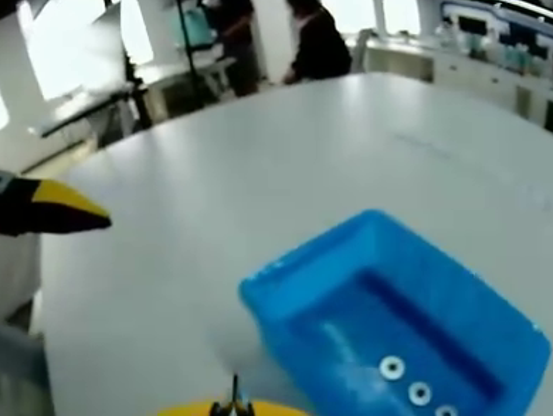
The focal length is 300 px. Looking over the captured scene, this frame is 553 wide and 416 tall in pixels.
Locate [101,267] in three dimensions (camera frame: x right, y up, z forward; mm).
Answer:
(-182, -59, 271)

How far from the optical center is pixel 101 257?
284mm

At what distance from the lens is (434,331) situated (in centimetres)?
18.1

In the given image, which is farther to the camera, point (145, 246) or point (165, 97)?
point (165, 97)

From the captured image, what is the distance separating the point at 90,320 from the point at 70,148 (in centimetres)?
415.4

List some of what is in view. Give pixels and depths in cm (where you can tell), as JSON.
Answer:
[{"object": "tweezers", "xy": [236, 391]}, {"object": "container", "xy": [397, 352], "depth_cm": 17.4}]

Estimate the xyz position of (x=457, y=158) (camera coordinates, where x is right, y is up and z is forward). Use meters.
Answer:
(0.288, 0.088, 0.412)

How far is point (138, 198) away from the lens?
386 mm

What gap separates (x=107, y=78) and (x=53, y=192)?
73.8 cm

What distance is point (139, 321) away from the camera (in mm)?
212

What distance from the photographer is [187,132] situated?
0.596 m

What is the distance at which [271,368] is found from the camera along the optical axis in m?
0.175

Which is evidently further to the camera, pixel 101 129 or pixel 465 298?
pixel 101 129

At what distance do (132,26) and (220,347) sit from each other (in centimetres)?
423.0

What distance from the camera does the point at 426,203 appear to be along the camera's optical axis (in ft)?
1.041

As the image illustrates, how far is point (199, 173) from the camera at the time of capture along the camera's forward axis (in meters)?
0.420

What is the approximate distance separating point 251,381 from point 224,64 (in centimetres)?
222.5

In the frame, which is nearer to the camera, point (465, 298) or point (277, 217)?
point (465, 298)
